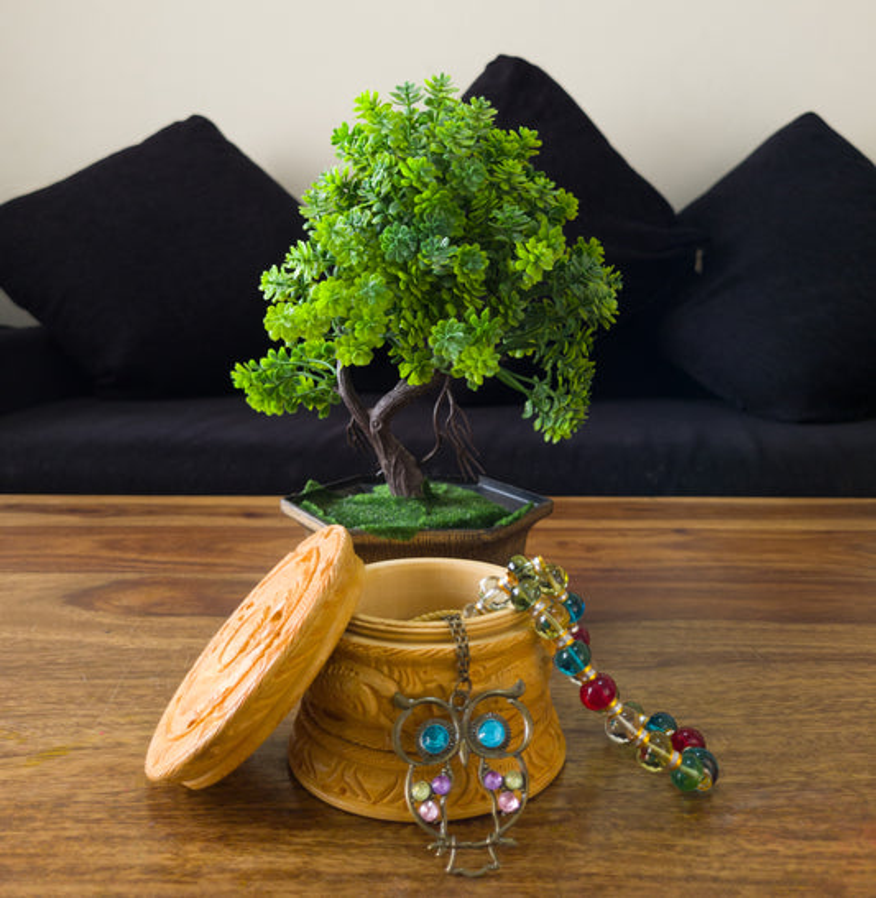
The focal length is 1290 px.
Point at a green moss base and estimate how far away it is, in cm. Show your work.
Position in the image: (406, 510)
Endpoints: (299, 504), (525, 513)
Apparent size = √((525 - 299)² + (513 - 504)²) = 226 px
Actual size ≈ 10.6 cm
Distance from the camera = focal length · actual size / apparent size = 1290 · 10.6 / 226 = 60.5 cm
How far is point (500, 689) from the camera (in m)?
0.438
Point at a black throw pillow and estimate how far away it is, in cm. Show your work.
Position in the image: (600, 214)
Endpoints: (521, 60), (663, 365)
Apparent size = √((663 - 521)² + (365 - 60)²) = 336 px
Actual size ≈ 35.0 cm
Distance from the camera = focal length · actual size / apparent size = 1290 · 35.0 / 336 = 134.4 cm
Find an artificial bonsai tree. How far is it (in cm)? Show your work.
Position in the image: (433, 280)
Endpoints: (367, 441), (492, 109)
Apparent size = √((492 - 367)² + (441 - 109)²) = 355 px
Actual size ≈ 15.2 cm
Distance from the camera = focal length · actual size / apparent size = 1290 · 15.2 / 355 = 55.2 cm
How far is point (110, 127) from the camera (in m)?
1.721
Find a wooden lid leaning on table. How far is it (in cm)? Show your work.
Position in the image: (258, 661)
Endpoints: (166, 780), (350, 540)
Apparent size = √((350 - 166)² + (780 - 540)²) = 302 px
Actual size ≈ 10.0 cm
Distance from the camera = focal length · actual size / apparent size = 1290 · 10.0 / 302 = 42.7 cm
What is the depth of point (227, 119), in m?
1.678
